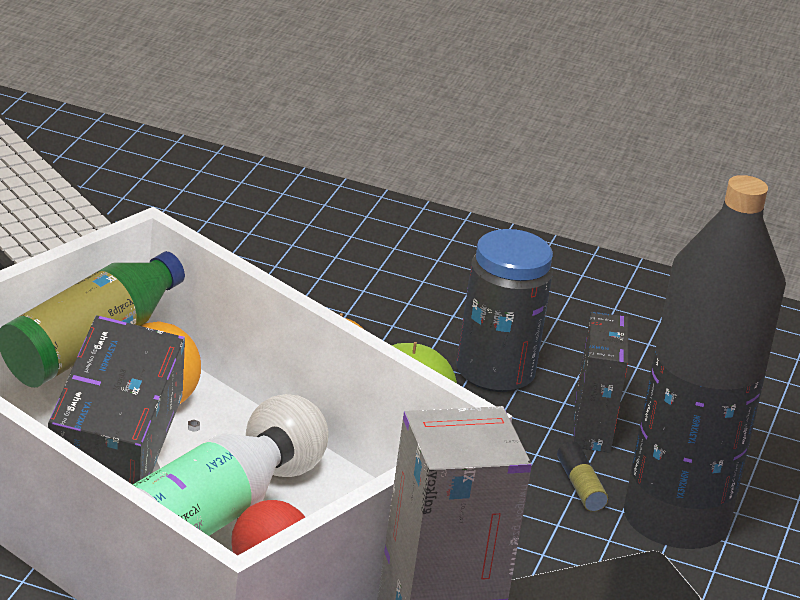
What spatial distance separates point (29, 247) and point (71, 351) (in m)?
0.281

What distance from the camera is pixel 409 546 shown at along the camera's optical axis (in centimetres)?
177.7

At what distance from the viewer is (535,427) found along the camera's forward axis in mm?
2125

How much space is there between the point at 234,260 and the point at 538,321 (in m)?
0.269

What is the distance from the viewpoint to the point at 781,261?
3.718 m

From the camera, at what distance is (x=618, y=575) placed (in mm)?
1949

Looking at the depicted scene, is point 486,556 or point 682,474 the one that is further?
point 682,474

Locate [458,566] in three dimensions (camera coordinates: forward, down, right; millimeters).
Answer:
(1775, 190, 42)

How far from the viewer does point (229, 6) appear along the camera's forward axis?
4.245 meters

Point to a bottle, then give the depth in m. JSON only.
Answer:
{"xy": [75, 310], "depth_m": 1.996}

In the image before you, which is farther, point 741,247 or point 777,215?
point 777,215

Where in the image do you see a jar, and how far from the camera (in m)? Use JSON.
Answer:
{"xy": [505, 310], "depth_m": 2.114}

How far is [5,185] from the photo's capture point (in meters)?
2.341

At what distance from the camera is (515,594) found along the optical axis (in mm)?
1914

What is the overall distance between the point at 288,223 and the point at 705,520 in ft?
1.878

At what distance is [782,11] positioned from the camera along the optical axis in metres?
4.491

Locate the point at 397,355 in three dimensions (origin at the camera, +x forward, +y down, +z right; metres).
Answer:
(1.974, 0.044, -0.002)

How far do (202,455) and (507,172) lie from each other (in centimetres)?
202.3

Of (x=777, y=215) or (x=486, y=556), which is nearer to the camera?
(x=486, y=556)
